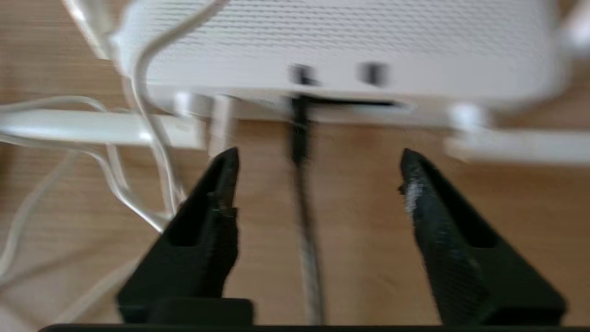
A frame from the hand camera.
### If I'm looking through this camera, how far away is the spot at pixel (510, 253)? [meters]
0.069 meters

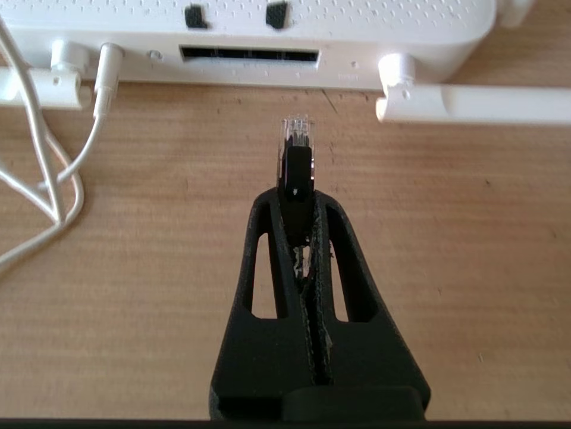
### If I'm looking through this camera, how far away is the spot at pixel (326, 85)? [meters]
0.193 meters

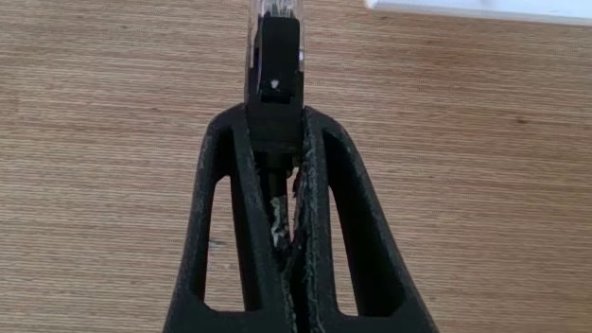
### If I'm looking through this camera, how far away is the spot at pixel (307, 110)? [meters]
0.124 meters

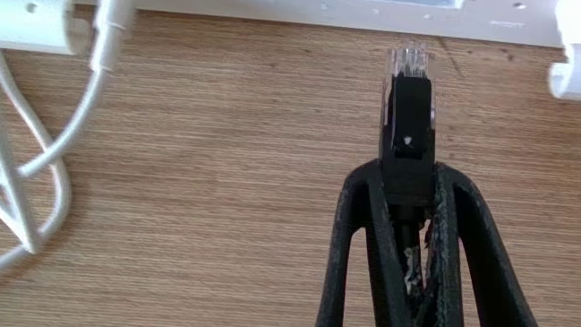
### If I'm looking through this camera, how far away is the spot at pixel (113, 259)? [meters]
0.167 meters

